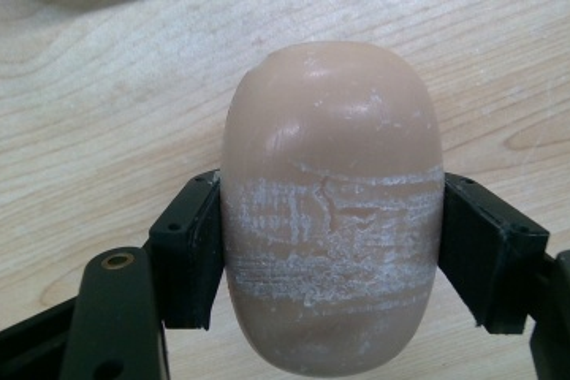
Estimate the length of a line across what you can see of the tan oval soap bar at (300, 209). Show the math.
True size ≈ 5.4 cm
Edges: (222, 209), (440, 209)
Apparent size = 440 - 222 = 218 px
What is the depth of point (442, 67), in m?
0.137
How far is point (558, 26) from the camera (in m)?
0.135
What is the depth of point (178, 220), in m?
0.074
